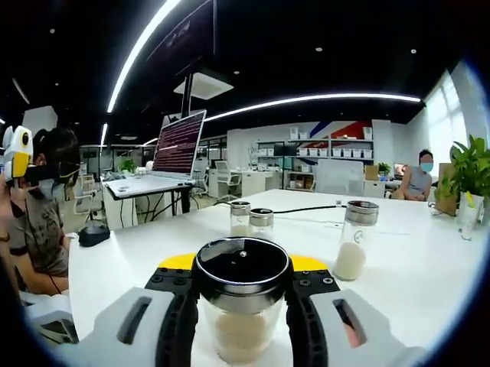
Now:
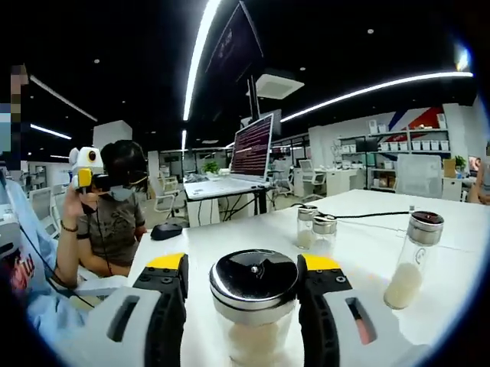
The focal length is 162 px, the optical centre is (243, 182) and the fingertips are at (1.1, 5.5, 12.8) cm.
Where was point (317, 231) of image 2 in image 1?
[254, 223]
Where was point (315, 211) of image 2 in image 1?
[247, 206]
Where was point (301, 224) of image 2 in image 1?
[233, 219]
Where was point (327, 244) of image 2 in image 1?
[264, 236]
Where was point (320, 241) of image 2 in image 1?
[257, 234]
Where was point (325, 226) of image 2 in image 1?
[262, 219]
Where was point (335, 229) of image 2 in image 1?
[272, 221]
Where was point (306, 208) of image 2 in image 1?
[238, 204]
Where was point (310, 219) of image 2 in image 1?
[245, 213]
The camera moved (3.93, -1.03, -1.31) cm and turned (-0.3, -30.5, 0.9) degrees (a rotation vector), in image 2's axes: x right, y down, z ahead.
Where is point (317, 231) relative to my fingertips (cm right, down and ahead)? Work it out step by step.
In image 1: (254, 223)
Lens distortion: too large to triangulate
Estimated depth ≈ 24.5 cm
Right of the camera ≈ 12.5 cm
Down from the camera ≈ 8.2 cm
From the fingertips = (right, down, depth) − fingertips = (12.5, 8.2, 24.5) − (1.1, 5.5, 12.8) = (11.4, 2.7, 11.7) cm
Between the fingers? no
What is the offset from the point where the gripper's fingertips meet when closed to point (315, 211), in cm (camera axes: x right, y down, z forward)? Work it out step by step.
In image 1: (247, 206)
Lens distortion: too large to triangulate
Estimated depth ≈ 30.6 cm
Right of the camera ≈ 14.7 cm
Down from the camera ≈ 5.9 cm
From the fingertips = (right, down, depth) − fingertips = (14.7, 5.9, 30.6) − (1.1, 5.5, 12.8) = (13.6, 0.4, 17.8) cm
Between the fingers? no
